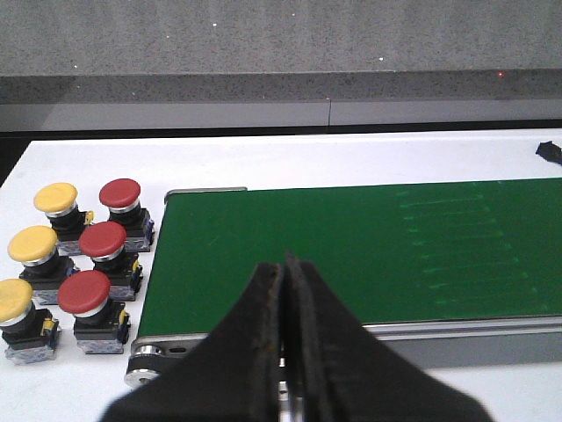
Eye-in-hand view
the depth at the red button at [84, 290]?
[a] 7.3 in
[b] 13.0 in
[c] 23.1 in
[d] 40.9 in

b

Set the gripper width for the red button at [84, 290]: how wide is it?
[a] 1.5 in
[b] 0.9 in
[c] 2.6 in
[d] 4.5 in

a

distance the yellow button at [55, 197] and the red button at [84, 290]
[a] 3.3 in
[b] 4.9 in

b

